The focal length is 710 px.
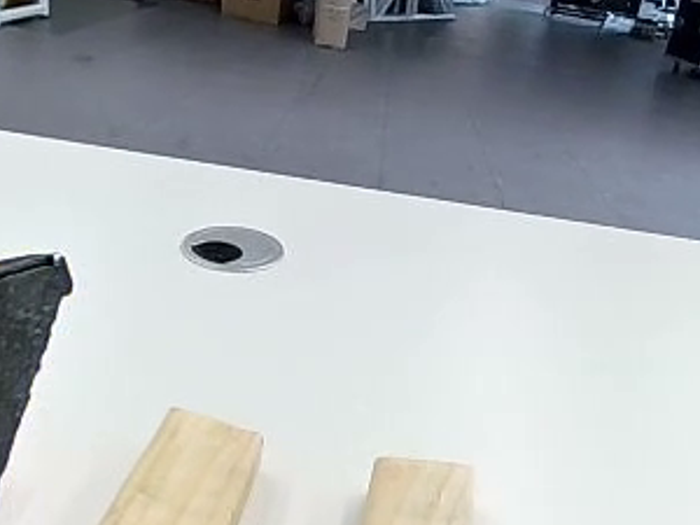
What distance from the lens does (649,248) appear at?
1.650 ft

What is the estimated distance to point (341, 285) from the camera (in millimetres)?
399

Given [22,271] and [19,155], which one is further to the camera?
[19,155]

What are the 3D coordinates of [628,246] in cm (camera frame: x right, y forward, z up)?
(20.2, 49.7, 1.2)

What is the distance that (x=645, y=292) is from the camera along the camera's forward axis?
1.429 ft

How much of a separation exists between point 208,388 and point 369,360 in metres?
0.075

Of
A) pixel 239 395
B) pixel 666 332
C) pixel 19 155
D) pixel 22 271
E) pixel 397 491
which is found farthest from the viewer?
pixel 19 155

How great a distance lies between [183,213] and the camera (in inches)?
18.01

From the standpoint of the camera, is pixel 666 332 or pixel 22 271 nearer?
pixel 22 271

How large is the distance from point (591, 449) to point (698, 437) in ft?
0.187

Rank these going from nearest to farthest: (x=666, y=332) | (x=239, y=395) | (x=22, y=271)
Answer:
(x=22, y=271) → (x=239, y=395) → (x=666, y=332)

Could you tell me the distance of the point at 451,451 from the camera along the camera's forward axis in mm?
286

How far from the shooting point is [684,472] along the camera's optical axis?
28.9 cm

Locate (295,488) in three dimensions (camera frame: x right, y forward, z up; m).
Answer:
(-0.019, 0.259, -0.080)

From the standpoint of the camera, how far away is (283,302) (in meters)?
0.376

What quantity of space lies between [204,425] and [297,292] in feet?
0.465

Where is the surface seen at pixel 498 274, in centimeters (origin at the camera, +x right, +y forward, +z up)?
(9.2, 43.4, -0.7)

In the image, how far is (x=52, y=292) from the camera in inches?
3.92

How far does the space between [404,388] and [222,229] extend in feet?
0.574

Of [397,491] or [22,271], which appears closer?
[22,271]

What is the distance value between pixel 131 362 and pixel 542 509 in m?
0.180

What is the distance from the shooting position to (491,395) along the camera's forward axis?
1.059ft

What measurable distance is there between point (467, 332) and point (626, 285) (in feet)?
0.453
